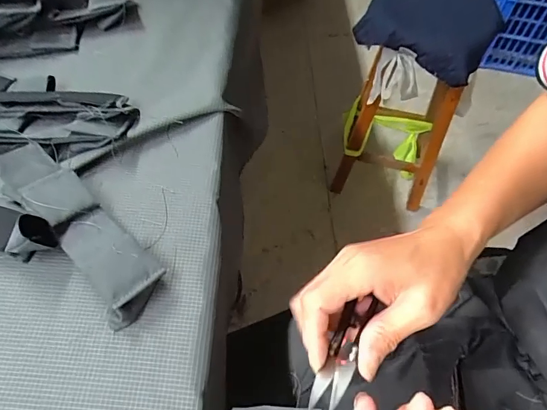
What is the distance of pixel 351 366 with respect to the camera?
0.225 meters

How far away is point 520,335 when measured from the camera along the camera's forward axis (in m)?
0.279

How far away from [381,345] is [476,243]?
0.305ft

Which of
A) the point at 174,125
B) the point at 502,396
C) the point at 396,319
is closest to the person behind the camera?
the point at 396,319

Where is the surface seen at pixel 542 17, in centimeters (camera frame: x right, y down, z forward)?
(99.3, -69.3, 147.1)

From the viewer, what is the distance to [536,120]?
0.321 m

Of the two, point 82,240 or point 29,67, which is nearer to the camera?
point 82,240

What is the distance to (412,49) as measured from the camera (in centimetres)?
85.2

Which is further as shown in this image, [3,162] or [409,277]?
[3,162]

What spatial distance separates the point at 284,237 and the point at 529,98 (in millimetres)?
1100

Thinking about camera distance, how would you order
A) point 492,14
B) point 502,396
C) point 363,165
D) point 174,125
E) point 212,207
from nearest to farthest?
point 502,396 → point 212,207 → point 174,125 → point 492,14 → point 363,165

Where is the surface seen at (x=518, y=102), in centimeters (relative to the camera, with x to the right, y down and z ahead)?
(92.9, -38.9, 150.7)

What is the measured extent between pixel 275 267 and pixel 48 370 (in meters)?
0.942

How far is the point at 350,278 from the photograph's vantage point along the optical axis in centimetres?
22.8

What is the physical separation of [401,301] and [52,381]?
0.260 metres

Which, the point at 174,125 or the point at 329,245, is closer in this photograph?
the point at 174,125

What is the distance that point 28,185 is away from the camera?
346 mm

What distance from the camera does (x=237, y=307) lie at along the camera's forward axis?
113.7 cm

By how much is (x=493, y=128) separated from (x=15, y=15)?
60.78 inches

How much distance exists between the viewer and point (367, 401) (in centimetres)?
22.1

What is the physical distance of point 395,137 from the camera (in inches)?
59.28

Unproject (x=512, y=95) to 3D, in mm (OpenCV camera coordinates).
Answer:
(897, -410, 1489)

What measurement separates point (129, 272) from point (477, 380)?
0.272 m
